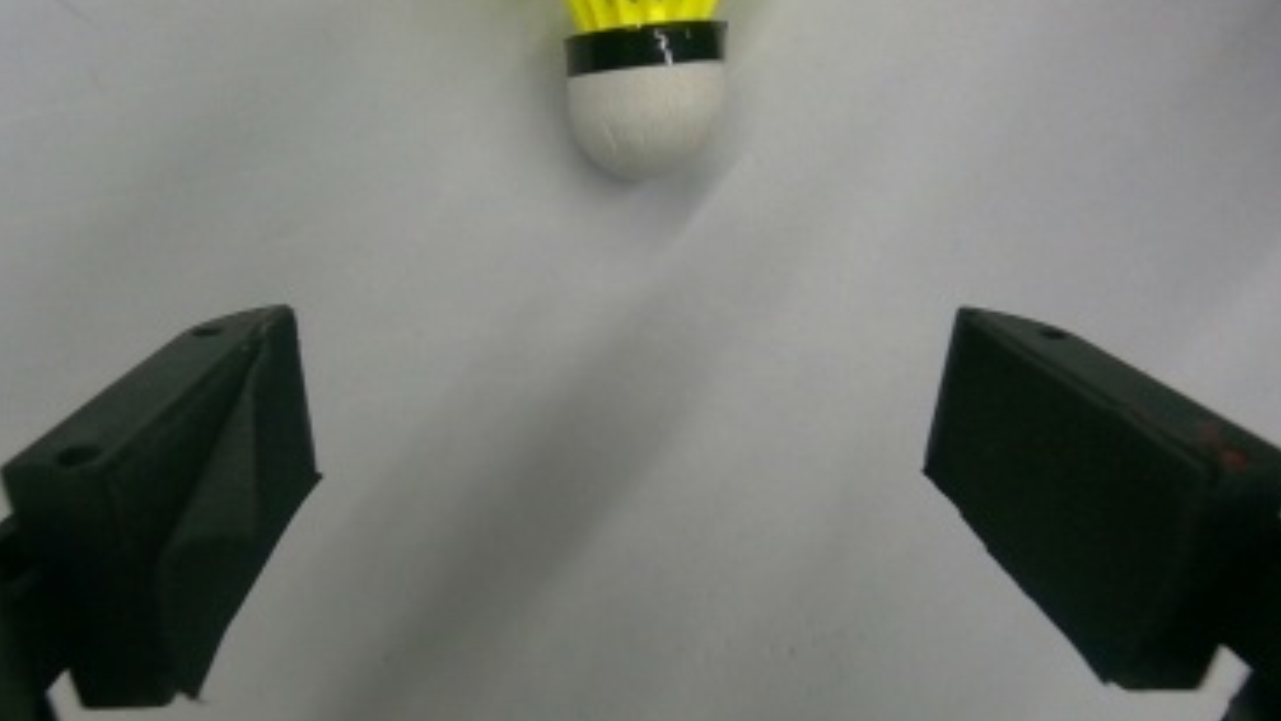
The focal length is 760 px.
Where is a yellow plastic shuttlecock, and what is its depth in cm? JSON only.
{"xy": [645, 75], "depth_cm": 11.9}
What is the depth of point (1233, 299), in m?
0.171
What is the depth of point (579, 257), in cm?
14.5
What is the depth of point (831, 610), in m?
0.159
